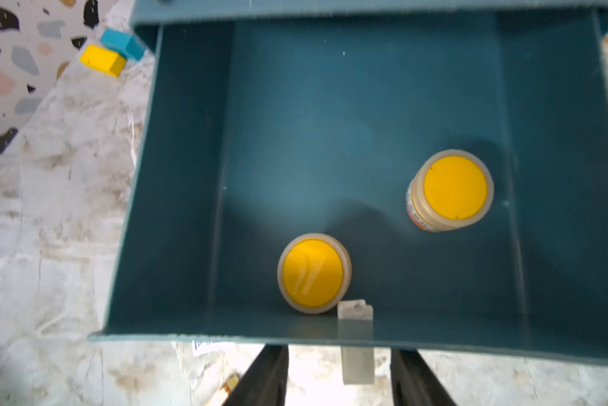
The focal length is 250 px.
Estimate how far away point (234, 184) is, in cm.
13.9
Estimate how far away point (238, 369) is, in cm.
27.5
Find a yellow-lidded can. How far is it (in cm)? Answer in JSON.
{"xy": [450, 188], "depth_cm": 11.1}
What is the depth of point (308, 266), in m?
0.11
